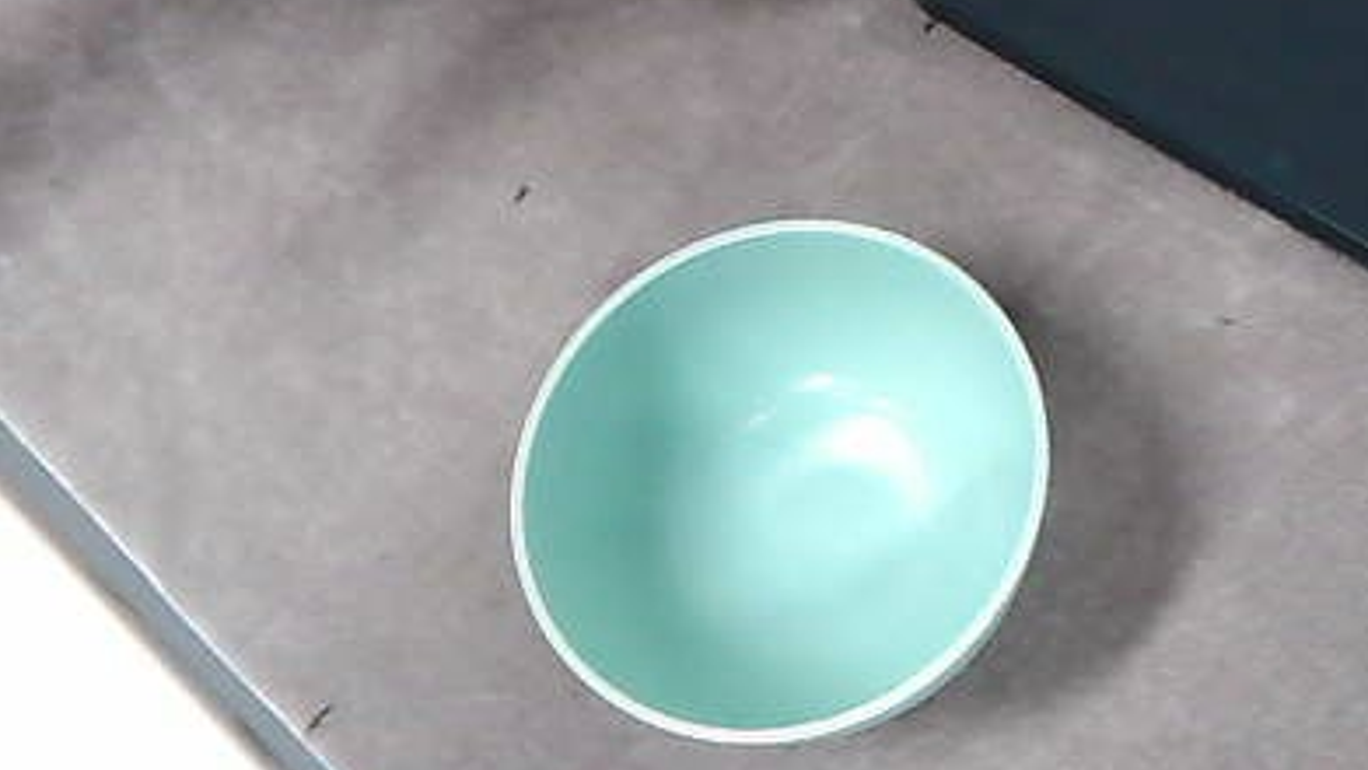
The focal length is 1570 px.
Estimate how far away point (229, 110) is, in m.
0.499
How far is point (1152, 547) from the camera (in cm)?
36.3
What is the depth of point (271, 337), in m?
0.464
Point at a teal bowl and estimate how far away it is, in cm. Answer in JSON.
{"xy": [778, 495], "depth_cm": 39.1}
